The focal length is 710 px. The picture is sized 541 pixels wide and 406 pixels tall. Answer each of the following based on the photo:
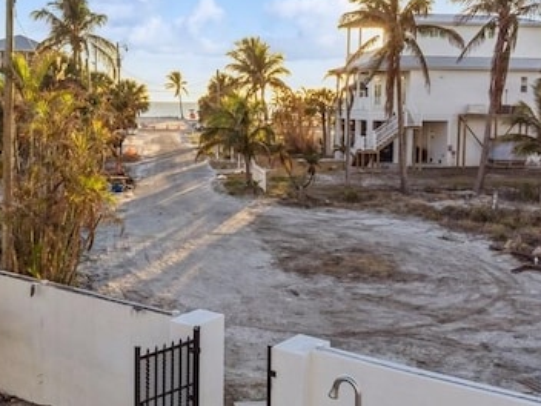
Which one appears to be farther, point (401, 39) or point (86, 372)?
point (401, 39)

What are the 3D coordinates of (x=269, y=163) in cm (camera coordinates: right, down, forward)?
(-7, -232, 4207)

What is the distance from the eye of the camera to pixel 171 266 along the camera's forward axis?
17463 mm

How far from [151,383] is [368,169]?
3472 centimetres

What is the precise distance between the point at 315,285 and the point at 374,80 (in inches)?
1244

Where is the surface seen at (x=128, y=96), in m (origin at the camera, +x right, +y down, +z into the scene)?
(-9.03, -6.78, 44.56)

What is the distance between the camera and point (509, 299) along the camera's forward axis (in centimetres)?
1501

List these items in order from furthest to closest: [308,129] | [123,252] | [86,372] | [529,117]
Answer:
[308,129], [529,117], [123,252], [86,372]

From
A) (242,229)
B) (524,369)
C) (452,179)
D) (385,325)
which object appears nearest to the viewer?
(524,369)

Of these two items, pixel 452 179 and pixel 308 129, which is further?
pixel 308 129

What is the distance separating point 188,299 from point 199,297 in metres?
0.25

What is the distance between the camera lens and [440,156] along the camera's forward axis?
45164mm

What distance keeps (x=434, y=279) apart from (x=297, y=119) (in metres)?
35.6

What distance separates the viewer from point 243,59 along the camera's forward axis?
153 feet

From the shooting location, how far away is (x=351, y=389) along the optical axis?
6.62 metres

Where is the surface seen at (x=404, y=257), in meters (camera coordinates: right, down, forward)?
(3.47, 1.41, 18.87)

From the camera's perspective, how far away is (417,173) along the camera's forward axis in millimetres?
39964

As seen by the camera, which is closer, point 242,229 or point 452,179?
point 242,229

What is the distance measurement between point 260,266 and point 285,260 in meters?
0.99

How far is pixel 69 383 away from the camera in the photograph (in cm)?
906

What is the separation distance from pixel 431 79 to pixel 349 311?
3138 cm

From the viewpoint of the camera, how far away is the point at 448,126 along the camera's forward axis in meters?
44.0

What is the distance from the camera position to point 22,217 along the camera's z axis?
483 inches
